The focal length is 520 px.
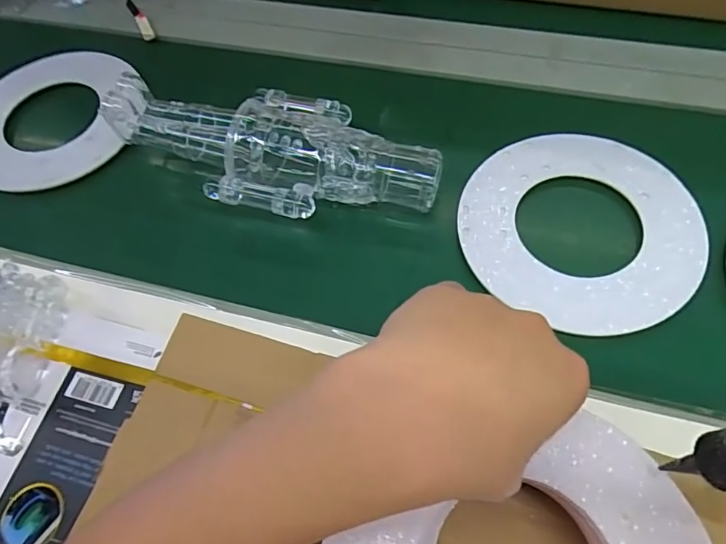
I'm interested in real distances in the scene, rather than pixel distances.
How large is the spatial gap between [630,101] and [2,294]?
571mm

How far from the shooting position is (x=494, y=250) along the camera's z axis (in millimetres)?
426

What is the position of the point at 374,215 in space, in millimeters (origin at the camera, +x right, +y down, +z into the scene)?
(11, -51, 464)

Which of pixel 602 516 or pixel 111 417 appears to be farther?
pixel 111 417

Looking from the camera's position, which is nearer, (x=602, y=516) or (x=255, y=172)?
(x=602, y=516)

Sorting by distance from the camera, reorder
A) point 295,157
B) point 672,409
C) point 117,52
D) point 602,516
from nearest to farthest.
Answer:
point 602,516
point 672,409
point 295,157
point 117,52

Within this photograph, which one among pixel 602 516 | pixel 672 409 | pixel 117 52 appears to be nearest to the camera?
pixel 602 516

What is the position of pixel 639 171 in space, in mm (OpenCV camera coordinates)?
(240, -87, 449)

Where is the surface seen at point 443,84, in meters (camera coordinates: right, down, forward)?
(0.081, -0.190, 0.525)

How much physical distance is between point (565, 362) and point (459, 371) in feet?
0.20

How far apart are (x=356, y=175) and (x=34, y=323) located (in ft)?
0.90

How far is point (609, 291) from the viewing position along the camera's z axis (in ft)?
1.32

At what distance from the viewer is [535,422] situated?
0.20 m

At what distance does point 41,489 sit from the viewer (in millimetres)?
366

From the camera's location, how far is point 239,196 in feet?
1.45

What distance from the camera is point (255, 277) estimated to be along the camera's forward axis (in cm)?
48.7

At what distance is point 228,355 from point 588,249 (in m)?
0.31

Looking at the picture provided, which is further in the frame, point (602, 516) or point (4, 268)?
point (4, 268)

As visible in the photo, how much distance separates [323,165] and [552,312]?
0.22 metres

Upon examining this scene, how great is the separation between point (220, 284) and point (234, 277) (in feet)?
0.05

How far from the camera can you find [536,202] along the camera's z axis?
448mm

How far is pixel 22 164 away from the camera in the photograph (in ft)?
1.65

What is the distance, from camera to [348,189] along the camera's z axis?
1.433 ft
